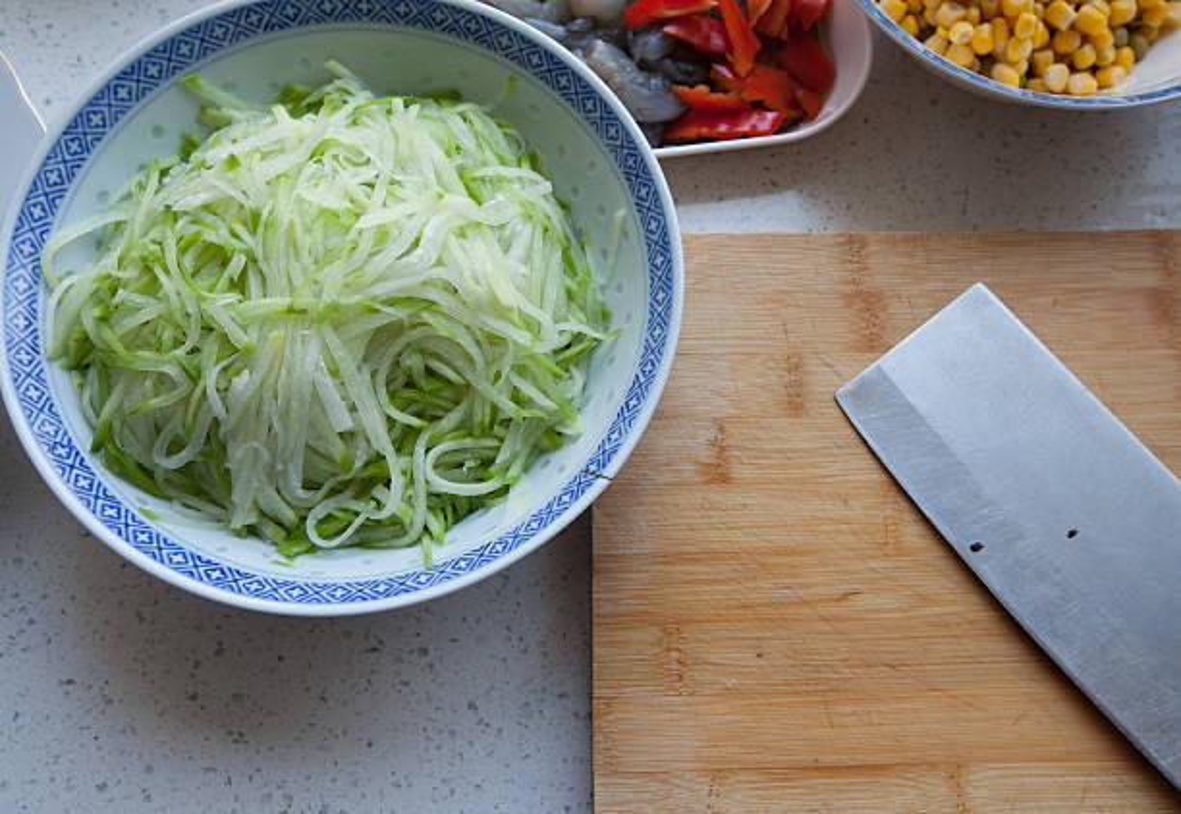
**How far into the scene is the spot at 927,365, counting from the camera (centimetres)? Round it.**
58

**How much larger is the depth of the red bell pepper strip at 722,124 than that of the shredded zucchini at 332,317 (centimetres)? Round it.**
11

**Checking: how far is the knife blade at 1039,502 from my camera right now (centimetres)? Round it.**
57

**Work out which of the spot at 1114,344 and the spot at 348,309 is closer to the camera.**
spot at 348,309

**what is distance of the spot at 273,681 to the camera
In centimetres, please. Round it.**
58

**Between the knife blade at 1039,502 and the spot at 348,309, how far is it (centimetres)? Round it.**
27

